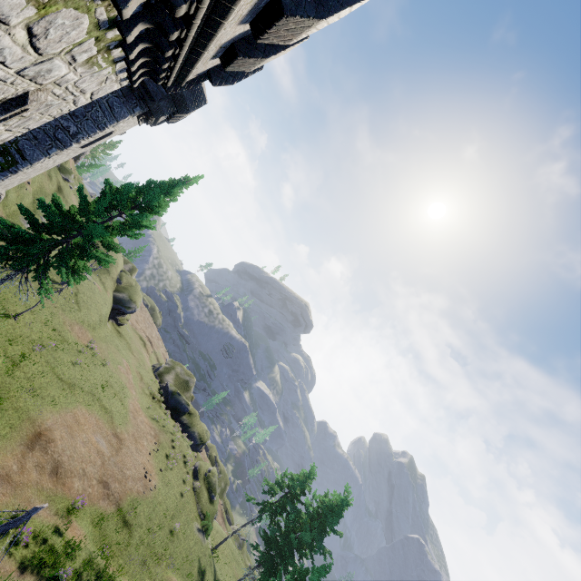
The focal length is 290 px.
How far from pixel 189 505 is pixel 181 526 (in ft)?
9.86

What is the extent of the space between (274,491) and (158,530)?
12.0 meters

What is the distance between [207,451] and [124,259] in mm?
44655

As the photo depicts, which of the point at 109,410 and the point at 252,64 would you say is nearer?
the point at 252,64

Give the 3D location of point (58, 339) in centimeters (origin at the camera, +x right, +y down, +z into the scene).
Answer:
(-1980, 415, 2480)

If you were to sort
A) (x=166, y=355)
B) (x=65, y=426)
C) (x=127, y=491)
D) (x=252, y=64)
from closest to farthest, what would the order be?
(x=252, y=64) → (x=65, y=426) → (x=127, y=491) → (x=166, y=355)

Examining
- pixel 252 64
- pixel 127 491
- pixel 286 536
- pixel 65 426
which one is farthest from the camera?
pixel 286 536

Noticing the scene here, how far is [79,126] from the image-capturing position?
1540cm

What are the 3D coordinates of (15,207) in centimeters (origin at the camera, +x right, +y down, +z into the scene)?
(-2936, -888, 3106)

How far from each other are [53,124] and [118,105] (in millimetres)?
3349

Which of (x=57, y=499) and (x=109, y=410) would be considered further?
(x=109, y=410)

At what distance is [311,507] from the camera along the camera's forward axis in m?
25.8

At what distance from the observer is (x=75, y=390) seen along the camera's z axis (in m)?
23.1

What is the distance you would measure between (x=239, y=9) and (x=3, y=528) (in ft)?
43.7

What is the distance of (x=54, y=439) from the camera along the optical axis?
56.7 ft

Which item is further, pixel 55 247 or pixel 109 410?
pixel 109 410

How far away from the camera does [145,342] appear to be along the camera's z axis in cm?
5838

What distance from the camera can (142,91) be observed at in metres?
15.5

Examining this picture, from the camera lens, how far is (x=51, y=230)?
14.6m

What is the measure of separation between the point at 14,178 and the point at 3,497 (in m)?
16.6

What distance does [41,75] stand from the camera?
4391mm

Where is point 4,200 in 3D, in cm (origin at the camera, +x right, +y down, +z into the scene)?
(-2756, -869, 2795)

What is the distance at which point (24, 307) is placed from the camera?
22.4 meters
